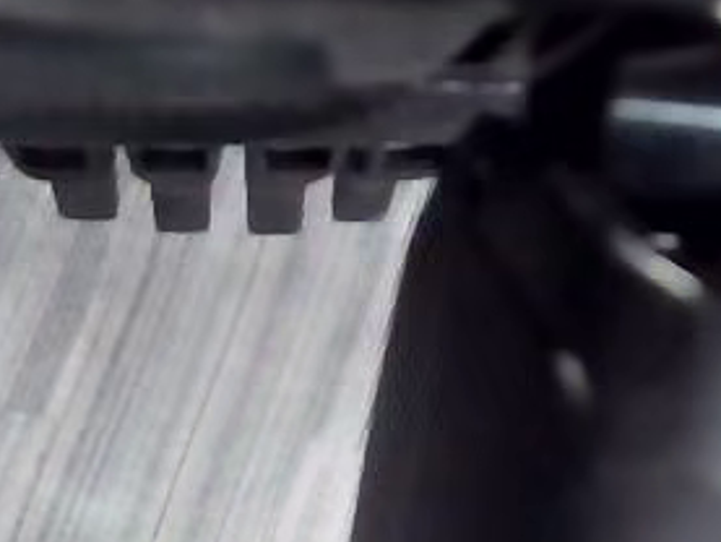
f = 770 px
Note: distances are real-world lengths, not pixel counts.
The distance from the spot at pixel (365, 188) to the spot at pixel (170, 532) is 636mm.
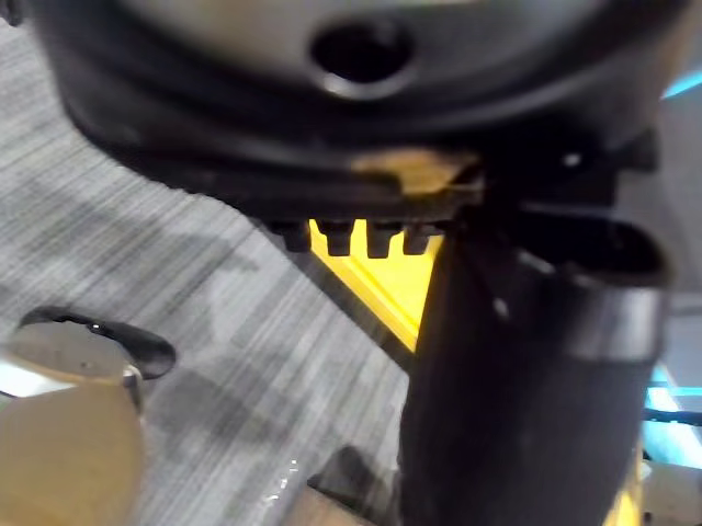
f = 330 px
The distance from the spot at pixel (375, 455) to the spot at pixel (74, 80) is 820mm.
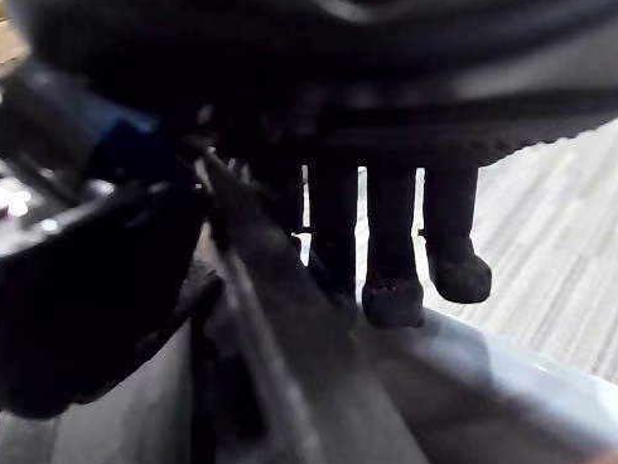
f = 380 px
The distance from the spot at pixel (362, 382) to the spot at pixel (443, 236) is 66mm.
